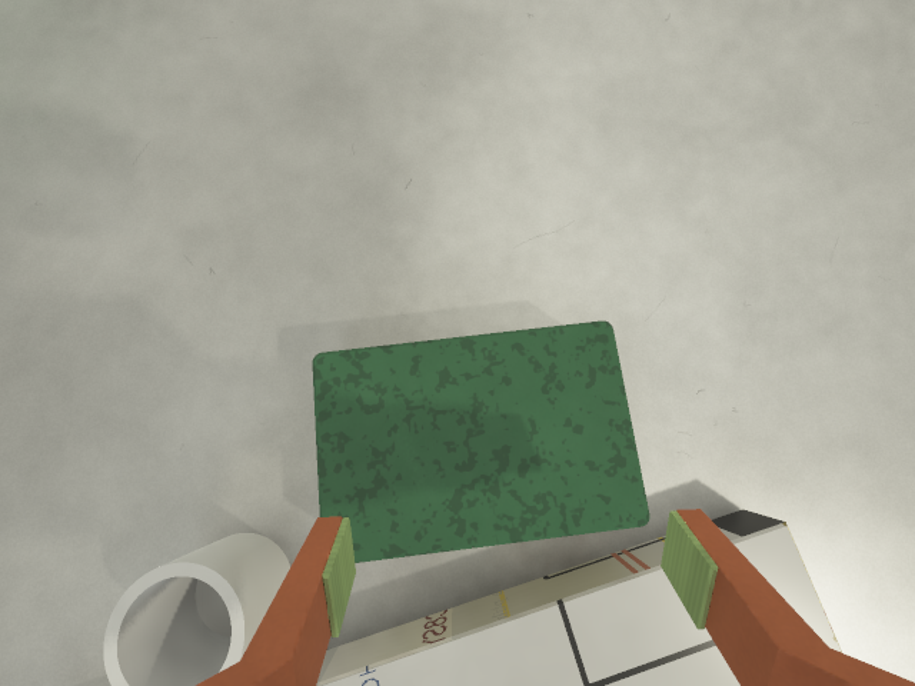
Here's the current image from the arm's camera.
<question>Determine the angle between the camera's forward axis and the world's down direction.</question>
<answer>~11°</answer>
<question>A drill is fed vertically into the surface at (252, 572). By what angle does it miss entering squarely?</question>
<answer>~89°</answer>
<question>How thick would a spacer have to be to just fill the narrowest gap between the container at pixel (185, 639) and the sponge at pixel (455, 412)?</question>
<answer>~0.020 m</answer>
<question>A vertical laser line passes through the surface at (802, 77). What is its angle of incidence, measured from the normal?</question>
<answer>~0°</answer>
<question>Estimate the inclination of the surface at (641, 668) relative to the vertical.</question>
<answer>~90°</answer>
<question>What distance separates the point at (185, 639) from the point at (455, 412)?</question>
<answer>~0.106 m</answer>
